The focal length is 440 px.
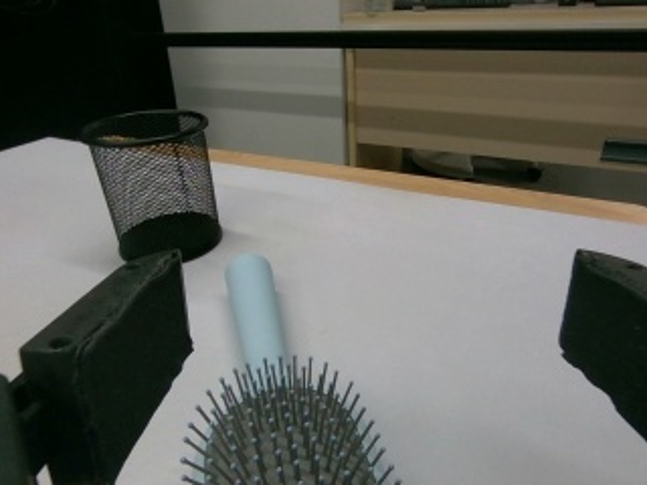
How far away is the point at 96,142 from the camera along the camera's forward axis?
0.293 metres

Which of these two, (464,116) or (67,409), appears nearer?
(67,409)

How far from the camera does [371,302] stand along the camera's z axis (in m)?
0.283

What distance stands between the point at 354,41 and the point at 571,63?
23.63 inches

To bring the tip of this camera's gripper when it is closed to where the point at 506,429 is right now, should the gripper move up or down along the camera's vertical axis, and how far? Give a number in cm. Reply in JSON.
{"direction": "down", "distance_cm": 7.8}

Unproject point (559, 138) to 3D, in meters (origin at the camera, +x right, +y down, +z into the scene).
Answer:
(0.706, -0.312, 1.292)

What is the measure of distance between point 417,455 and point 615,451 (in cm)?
8.4

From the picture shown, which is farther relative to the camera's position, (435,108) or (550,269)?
(435,108)

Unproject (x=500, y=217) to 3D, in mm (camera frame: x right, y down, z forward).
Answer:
(155, -22, 380)

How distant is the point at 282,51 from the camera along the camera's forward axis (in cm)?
153.0

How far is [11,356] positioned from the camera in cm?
25.6

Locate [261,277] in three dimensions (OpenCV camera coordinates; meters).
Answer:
(-0.037, 0.021, 0.267)

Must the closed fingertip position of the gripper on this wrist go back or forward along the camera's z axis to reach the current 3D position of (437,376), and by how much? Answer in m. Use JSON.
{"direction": "forward", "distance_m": 0.112}

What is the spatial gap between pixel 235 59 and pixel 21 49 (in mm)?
701

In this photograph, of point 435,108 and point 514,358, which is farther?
point 435,108

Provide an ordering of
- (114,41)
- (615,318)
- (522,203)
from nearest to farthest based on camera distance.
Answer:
(615,318), (522,203), (114,41)

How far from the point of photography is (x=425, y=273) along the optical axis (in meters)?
0.309

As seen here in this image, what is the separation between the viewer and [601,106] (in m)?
1.196

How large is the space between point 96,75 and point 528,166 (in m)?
1.880

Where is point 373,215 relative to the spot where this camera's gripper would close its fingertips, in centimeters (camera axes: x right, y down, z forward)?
(3.3, -3.1, 28.4)

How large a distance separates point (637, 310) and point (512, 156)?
4.754ft

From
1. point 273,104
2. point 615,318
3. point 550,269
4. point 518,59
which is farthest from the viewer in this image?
point 273,104

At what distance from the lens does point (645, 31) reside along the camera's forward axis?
0.846 metres

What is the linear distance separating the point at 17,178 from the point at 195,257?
0.330 m

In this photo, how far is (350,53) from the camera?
4.784ft

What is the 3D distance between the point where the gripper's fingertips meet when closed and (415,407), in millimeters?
126

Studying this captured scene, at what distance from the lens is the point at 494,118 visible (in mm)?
1351
